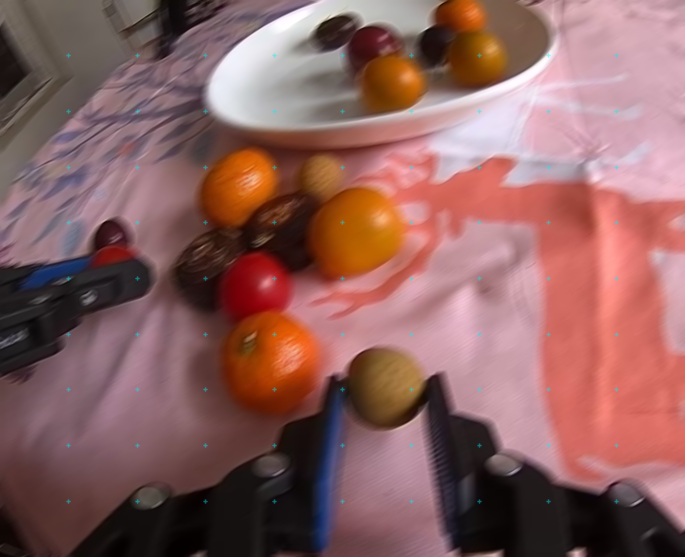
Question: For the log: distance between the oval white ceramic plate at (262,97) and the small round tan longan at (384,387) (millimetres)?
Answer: 255

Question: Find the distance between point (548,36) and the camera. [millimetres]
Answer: 210

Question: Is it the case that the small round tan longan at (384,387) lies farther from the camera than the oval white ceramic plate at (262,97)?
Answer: No

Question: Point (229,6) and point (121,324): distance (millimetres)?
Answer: 583

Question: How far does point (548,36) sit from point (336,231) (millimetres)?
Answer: 201

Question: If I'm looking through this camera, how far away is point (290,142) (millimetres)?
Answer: 212

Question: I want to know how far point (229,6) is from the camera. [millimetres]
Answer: 546

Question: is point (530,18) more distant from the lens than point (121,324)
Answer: Yes

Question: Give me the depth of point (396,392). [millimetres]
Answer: 110

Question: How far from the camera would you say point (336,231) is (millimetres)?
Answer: 162

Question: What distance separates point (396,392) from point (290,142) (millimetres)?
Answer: 153

